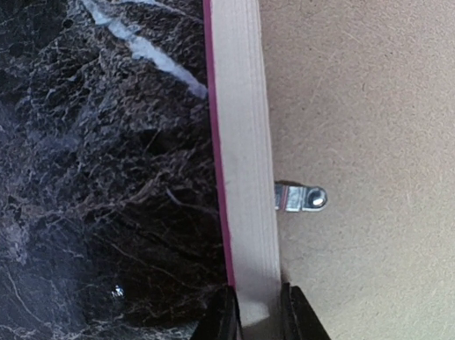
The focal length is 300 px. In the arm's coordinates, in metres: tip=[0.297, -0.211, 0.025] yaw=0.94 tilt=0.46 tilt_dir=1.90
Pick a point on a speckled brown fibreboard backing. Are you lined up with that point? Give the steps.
Speckled brown fibreboard backing: at (403, 60)
Where the gripper would land: (254, 290)
Error right in the picture ≈ 0.068 m
Error up in the picture ≈ 0.086 m
Picture right, in the arm's axes = (cos(yaw), sin(yaw)) = (cos(0.94), sin(0.94)) = (0.590, 0.808)
Picture up, in the arm's axes = (-sin(yaw), cos(yaw)) = (-0.808, 0.590)
Move = error right × picture right + error up × picture up = 0.068 × (0.590, 0.808) + 0.086 × (-0.808, 0.590) = (-0.029, 0.106) m
New position = tip + move = (0.297, -0.211) + (-0.029, 0.106) = (0.268, -0.105) m
Length of the move = √((-0.029)² + 0.106²) = 0.110 m
Lined up (within 0.02 m)? 0.110 ≥ 0.02, so no
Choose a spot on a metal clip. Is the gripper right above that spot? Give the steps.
Metal clip: at (293, 198)
Where the gripper would land: (254, 290)
Error right in the picture ≈ 0.016 m
Error up in the picture ≈ 0.033 m
Picture right, in the arm's axes = (cos(yaw), sin(yaw)) = (cos(0.94), sin(0.94)) = (0.590, 0.808)
Picture up, in the arm's axes = (-sin(yaw), cos(yaw)) = (-0.808, 0.590)
Move = error right × picture right + error up × picture up = 0.016 × (0.590, 0.808) + 0.033 × (-0.808, 0.590) = (-0.017, 0.032) m
New position = tip + move = (0.297, -0.211) + (-0.017, 0.032) = (0.280, -0.179) m
Length of the move = √((-0.017)² + 0.032²) = 0.036 m
Lined up (within 0.02 m)? 0.036 ≥ 0.02, so no
